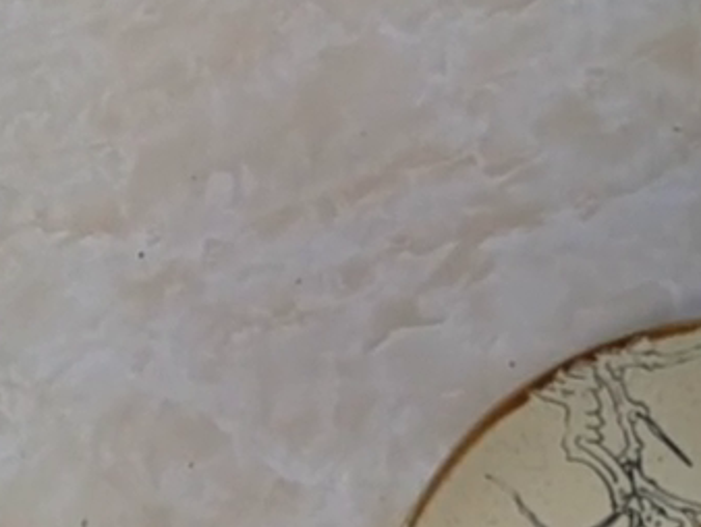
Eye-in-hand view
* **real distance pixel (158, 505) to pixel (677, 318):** 18 centimetres.
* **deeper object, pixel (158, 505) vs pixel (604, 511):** Pixel (158, 505).
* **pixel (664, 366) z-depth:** 28 centimetres.
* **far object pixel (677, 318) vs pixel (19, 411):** Pixel (19, 411).
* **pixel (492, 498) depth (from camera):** 28 centimetres.
